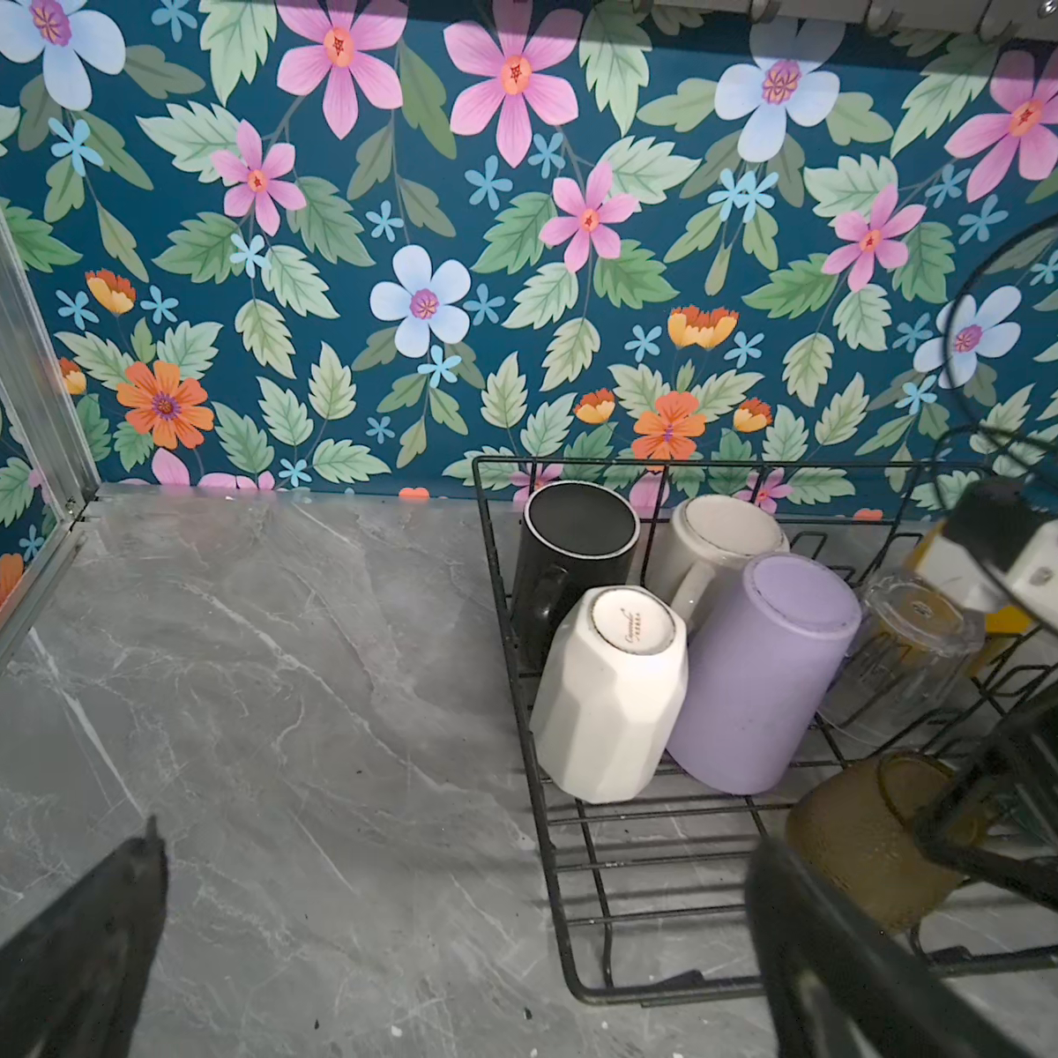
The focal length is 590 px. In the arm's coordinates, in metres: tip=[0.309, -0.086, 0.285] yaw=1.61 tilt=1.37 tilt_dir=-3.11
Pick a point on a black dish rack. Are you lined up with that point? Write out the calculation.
Black dish rack: pixel (645, 861)
Where the gripper would land if lowered straight down: below the picture
Offset right in the picture ≈ 0.140 m
Offset up in the picture ≈ 0.125 m
Picture right, in the arm's axes = (cos(yaw), sin(yaw)) = (cos(1.61), sin(1.61)) = (-0.039, 0.999)
Picture up, in the arm's axes = (-sin(yaw), cos(yaw)) = (-0.999, -0.039)
Move = offset right * picture right + offset up * picture up = 0.140 * (-0.039, 0.999) + 0.125 * (-0.999, -0.039) = (-0.130, 0.135) m
Target = tip + move = (0.309, -0.086) + (-0.130, 0.135) = (0.179, 0.049) m
Length of the move = sqrt((-0.130)^2 + 0.135^2) = 0.187 m
Lined up (within 0.02 m)? 0.187 >= 0.02, so no
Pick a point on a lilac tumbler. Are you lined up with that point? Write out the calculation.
Lilac tumbler: pixel (775, 637)
Where the gripper would land if lowered straight down: below the picture
Offset right in the picture ≈ 0.179 m
Offset up in the picture ≈ 0.167 m
Picture right, in the arm's axes = (cos(yaw), sin(yaw)) = (cos(1.61), sin(1.61)) = (-0.039, 0.999)
Picture up, in the arm's axes = (-sin(yaw), cos(yaw)) = (-0.999, -0.039)
Move = offset right * picture right + offset up * picture up = 0.179 * (-0.039, 0.999) + 0.167 * (-0.999, -0.039) = (-0.174, 0.172) m
Target = tip + move = (0.309, -0.086) + (-0.174, 0.172) = (0.135, 0.086) m
Length of the move = sqrt((-0.174)^2 + 0.172^2) = 0.245 m
Lined up (within 0.02 m)? 0.245 >= 0.02, so no
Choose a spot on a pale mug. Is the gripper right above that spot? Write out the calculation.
Pale mug: pixel (722, 531)
Where the gripper would land if lowered straight down: below the picture
Offset right in the picture ≈ 0.208 m
Offset up in the picture ≈ 0.293 m
Picture right, in the arm's axes = (cos(yaw), sin(yaw)) = (cos(1.61), sin(1.61)) = (-0.039, 0.999)
Picture up, in the arm's axes = (-sin(yaw), cos(yaw)) = (-0.999, -0.039)
Move = offset right * picture right + offset up * picture up = 0.208 * (-0.039, 0.999) + 0.293 * (-0.999, -0.039) = (-0.301, 0.196) m
Target = tip + move = (0.309, -0.086) + (-0.301, 0.196) = (0.008, 0.110) m
Length of the move = sqrt((-0.301)^2 + 0.196^2) = 0.359 m
Lined up (within 0.02 m)? 0.359 >= 0.02, so no
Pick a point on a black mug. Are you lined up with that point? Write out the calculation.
Black mug: pixel (581, 519)
Where the gripper would land if lowered straight down: below the picture
Offset right in the picture ≈ 0.100 m
Offset up in the picture ≈ 0.282 m
Picture right, in the arm's axes = (cos(yaw), sin(yaw)) = (cos(1.61), sin(1.61)) = (-0.039, 0.999)
Picture up, in the arm's axes = (-sin(yaw), cos(yaw)) = (-0.999, -0.039)
Move = offset right * picture right + offset up * picture up = 0.100 * (-0.039, 0.999) + 0.282 * (-0.999, -0.039) = (-0.286, 0.089) m
Target = tip + move = (0.309, -0.086) + (-0.286, 0.089) = (0.023, 0.003) m
Length of the move = sqrt((-0.286)^2 + 0.089^2) = 0.300 m
Lined up (within 0.02 m)? 0.300 >= 0.02, so no
